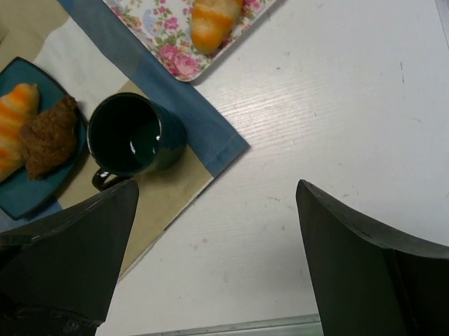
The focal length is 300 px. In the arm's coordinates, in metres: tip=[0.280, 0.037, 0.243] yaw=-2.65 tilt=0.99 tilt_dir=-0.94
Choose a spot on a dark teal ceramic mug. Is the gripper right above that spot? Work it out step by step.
Dark teal ceramic mug: at (132, 139)
Spot straight below the gripper: (263, 184)
Offset right in the picture ≈ -0.170 m
Offset up in the picture ≈ 0.057 m
Picture right, in the arm's axes = (cos(yaw), sin(yaw)) = (cos(-2.65), sin(-2.65)) = (-0.882, -0.472)
Picture up, in the arm's axes = (-sin(yaw), cos(yaw)) = (0.472, -0.882)
Move = offset right × picture right + offset up × picture up = -0.170 × (-0.882, -0.472) + 0.057 × (0.472, -0.882) = (0.177, 0.030) m
Goal = tip + move = (0.280, 0.037) + (0.177, 0.030) = (0.457, 0.067) m
Distance to move = √(0.177² + 0.030²) = 0.180 m
Lined up (within 0.02 m)? 0.180 ≥ 0.02, so no
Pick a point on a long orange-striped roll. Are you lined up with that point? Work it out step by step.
Long orange-striped roll: at (215, 0)
Spot straight below the gripper: (263, 184)
Offset right in the picture ≈ -0.052 m
Offset up in the picture ≈ 0.217 m
Picture right, in the arm's axes = (cos(yaw), sin(yaw)) = (cos(-2.65), sin(-2.65)) = (-0.882, -0.472)
Picture up, in the arm's axes = (-sin(yaw), cos(yaw)) = (0.472, -0.882)
Move = offset right × picture right + offset up × picture up = -0.052 × (-0.882, -0.472) + 0.217 × (0.472, -0.882) = (0.148, -0.167) m
Goal = tip + move = (0.280, 0.037) + (0.148, -0.167) = (0.428, -0.130) m
Distance to move = √(0.148² + (-0.167)²) = 0.223 m
Lined up (within 0.02 m)? 0.223 ≥ 0.02, so no
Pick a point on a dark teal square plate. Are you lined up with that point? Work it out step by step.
Dark teal square plate: at (32, 189)
Spot straight below the gripper: (263, 184)
Offset right in the picture ≈ -0.321 m
Offset up in the picture ≈ -0.011 m
Picture right, in the arm's axes = (cos(yaw), sin(yaw)) = (cos(-2.65), sin(-2.65)) = (-0.882, -0.472)
Picture up, in the arm's axes = (-sin(yaw), cos(yaw)) = (0.472, -0.882)
Move = offset right × picture right + offset up × picture up = -0.321 × (-0.882, -0.472) + (-0.011) × (0.472, -0.882) = (0.278, 0.161) m
Goal = tip + move = (0.280, 0.037) + (0.278, 0.161) = (0.558, 0.198) m
Distance to move = √(0.278² + 0.161²) = 0.321 m
Lined up (within 0.02 m)? 0.321 ≥ 0.02, so no
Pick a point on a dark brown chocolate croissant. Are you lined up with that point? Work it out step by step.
Dark brown chocolate croissant: at (52, 136)
Spot straight below the gripper: (263, 184)
Offset right in the picture ≈ -0.258 m
Offset up in the picture ≈ 0.058 m
Picture right, in the arm's axes = (cos(yaw), sin(yaw)) = (cos(-2.65), sin(-2.65)) = (-0.882, -0.472)
Picture up, in the arm's axes = (-sin(yaw), cos(yaw)) = (0.472, -0.882)
Move = offset right × picture right + offset up × picture up = -0.258 × (-0.882, -0.472) + 0.058 × (0.472, -0.882) = (0.255, 0.071) m
Goal = tip + move = (0.280, 0.037) + (0.255, 0.071) = (0.535, 0.108) m
Distance to move = √(0.255² + 0.071²) = 0.265 m
Lined up (within 0.02 m)? 0.265 ≥ 0.02, so no
